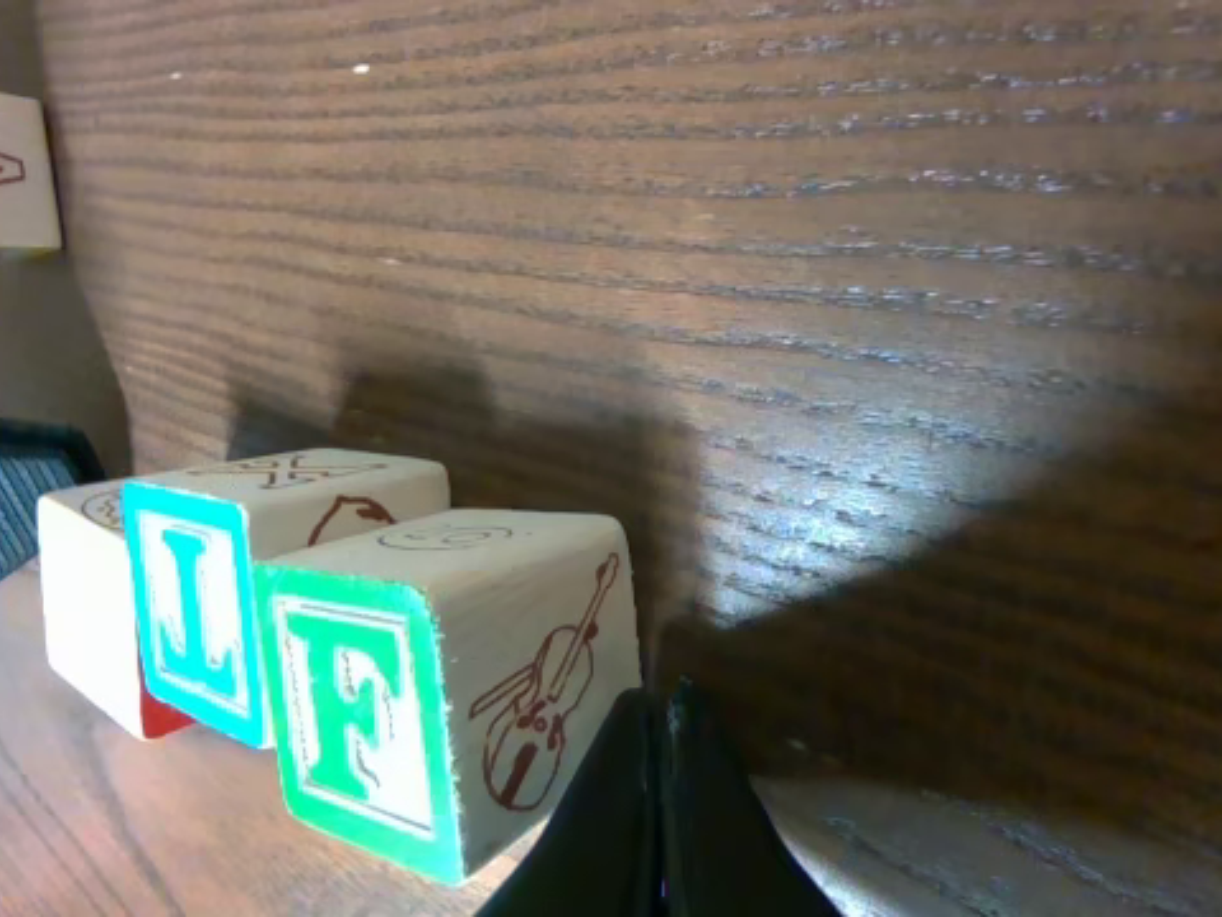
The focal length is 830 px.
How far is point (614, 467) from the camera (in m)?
0.098
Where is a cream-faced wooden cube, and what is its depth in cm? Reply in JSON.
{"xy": [446, 625], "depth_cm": 7.5}
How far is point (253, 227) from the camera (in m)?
0.133
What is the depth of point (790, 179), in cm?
8.0
